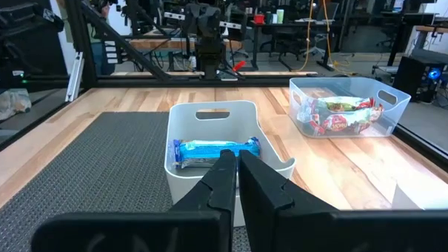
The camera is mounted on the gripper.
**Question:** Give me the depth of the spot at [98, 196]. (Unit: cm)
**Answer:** 31 cm

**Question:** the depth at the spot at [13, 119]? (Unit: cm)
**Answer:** 247 cm

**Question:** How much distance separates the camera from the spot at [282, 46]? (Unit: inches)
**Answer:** 141 in

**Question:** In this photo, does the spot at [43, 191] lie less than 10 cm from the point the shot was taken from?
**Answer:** no

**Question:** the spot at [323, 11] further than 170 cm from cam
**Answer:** yes

